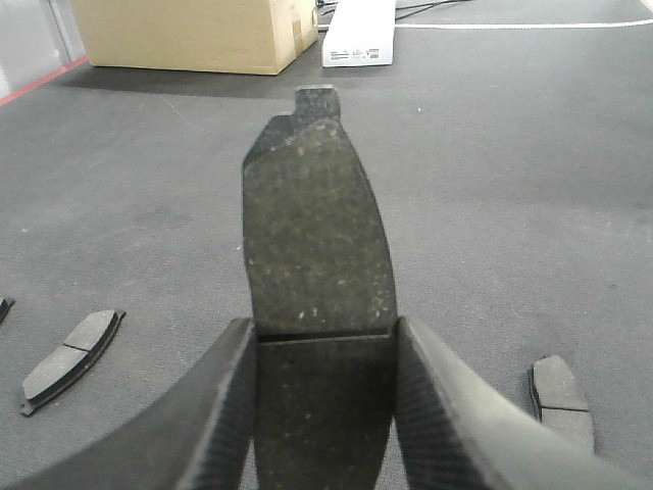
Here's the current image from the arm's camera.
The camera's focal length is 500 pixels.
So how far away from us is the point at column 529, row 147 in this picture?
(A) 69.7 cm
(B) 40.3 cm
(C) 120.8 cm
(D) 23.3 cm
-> (A)
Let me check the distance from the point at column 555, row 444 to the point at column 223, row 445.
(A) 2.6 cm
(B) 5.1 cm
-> (B)
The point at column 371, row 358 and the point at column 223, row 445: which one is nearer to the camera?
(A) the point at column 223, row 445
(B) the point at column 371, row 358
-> (A)
